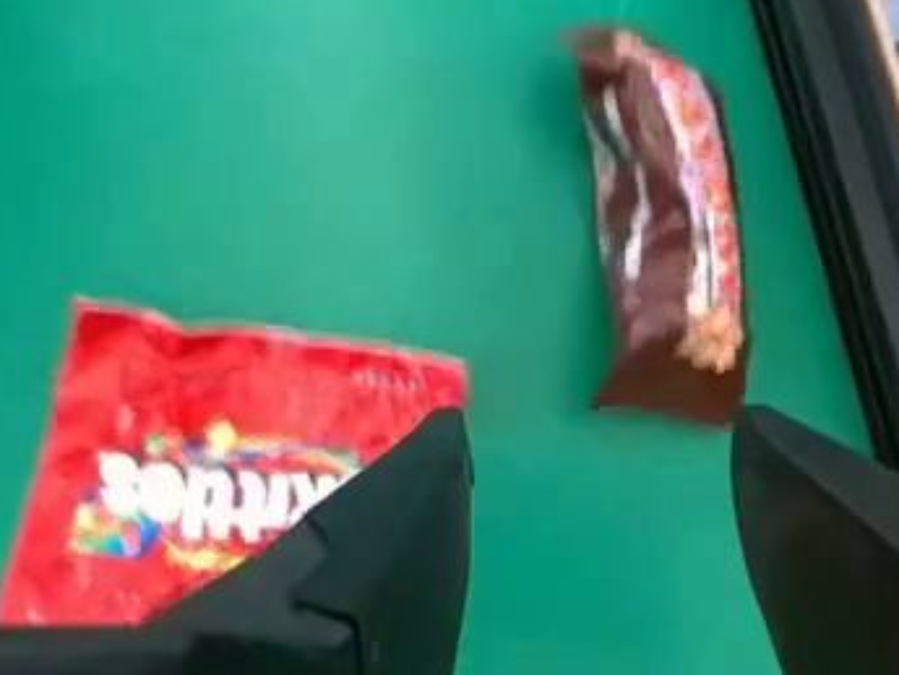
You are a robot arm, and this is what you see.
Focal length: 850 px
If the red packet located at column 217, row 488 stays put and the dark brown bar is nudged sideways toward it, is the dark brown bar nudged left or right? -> Left
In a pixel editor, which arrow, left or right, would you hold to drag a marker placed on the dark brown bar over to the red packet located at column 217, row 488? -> Left
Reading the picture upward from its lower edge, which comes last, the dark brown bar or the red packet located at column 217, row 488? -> The dark brown bar
